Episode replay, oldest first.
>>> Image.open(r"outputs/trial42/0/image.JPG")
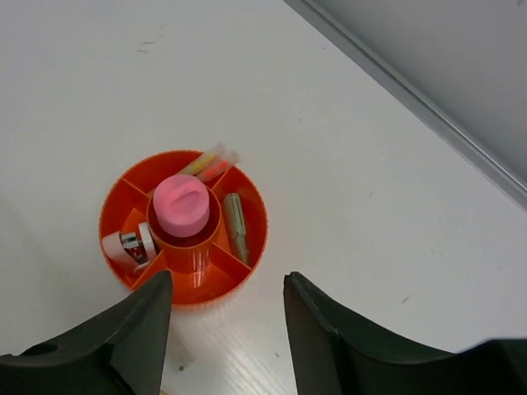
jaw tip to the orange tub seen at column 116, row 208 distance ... 9.0 inches
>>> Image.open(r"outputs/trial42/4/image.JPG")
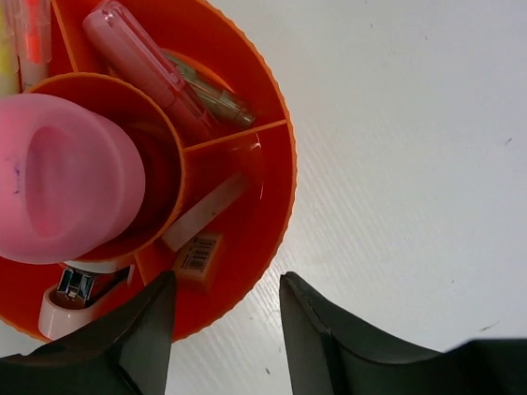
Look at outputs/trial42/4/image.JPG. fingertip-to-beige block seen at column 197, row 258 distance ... 1.1 inches
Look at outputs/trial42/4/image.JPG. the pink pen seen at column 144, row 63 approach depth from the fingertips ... 2.8 inches
